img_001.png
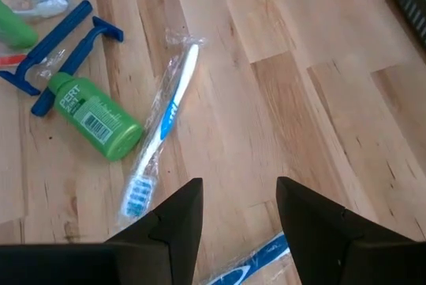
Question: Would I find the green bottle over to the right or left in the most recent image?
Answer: Left.

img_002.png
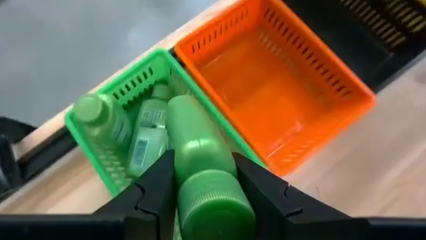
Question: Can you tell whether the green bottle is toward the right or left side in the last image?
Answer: Left.

